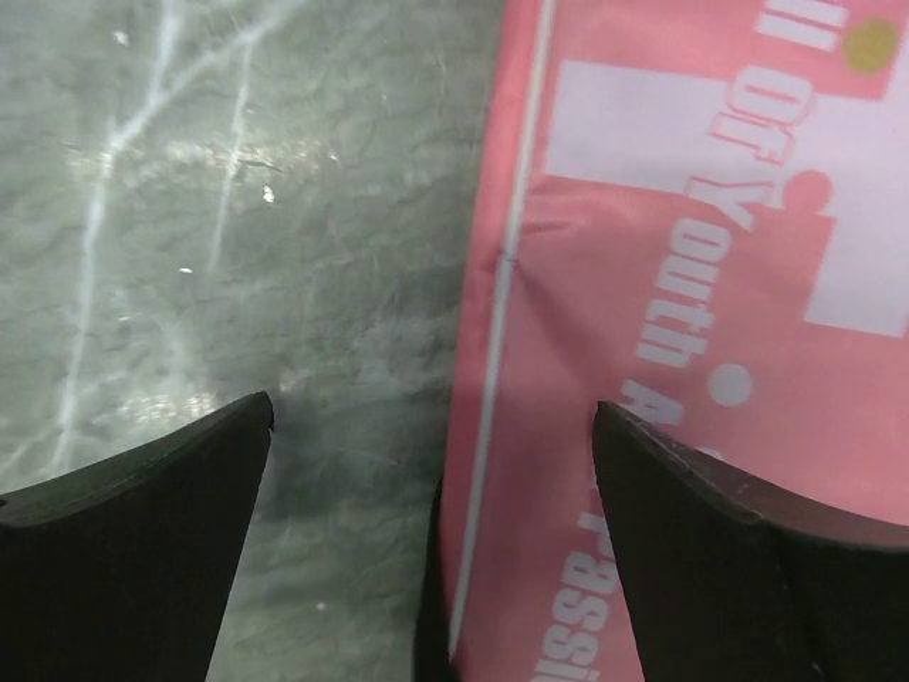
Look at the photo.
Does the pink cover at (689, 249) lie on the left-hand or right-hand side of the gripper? Confirmed: right.
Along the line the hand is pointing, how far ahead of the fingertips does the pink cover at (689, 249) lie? Approx. 0.028 meters.
